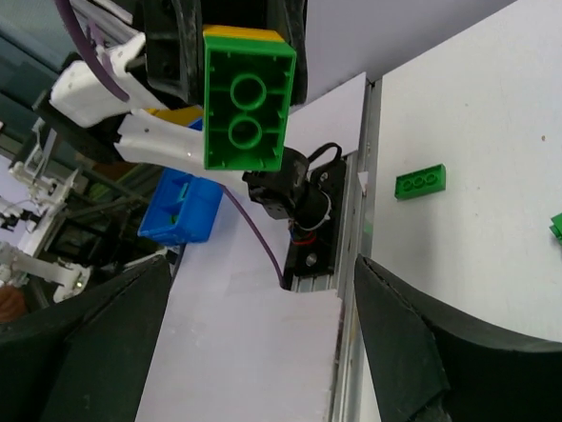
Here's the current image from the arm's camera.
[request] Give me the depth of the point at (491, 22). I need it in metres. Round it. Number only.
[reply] 0.54
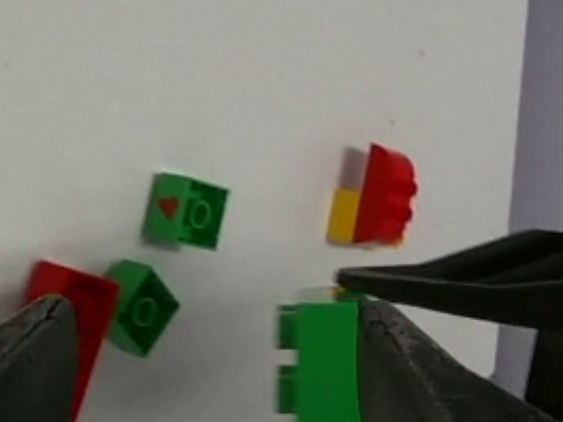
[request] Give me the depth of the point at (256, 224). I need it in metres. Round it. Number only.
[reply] 0.47
